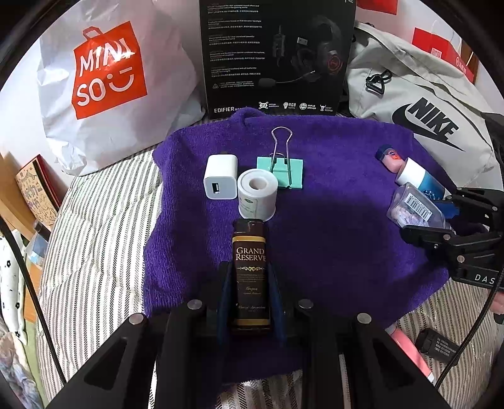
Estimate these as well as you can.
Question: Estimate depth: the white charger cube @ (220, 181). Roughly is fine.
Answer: The white charger cube @ (220, 181) lies at roughly 15 centimeters from the camera.

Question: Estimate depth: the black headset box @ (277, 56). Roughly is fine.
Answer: The black headset box @ (277, 56) lies at roughly 18 centimeters from the camera.

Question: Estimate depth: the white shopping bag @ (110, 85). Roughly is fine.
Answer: The white shopping bag @ (110, 85) lies at roughly 11 centimeters from the camera.

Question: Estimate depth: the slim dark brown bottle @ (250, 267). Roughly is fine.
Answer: The slim dark brown bottle @ (250, 267) lies at roughly 12 centimeters from the camera.

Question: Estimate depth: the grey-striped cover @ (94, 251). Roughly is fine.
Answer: The grey-striped cover @ (94, 251) lies at roughly 14 centimeters from the camera.

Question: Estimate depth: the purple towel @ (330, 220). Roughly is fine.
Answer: The purple towel @ (330, 220) lies at roughly 15 centimeters from the camera.

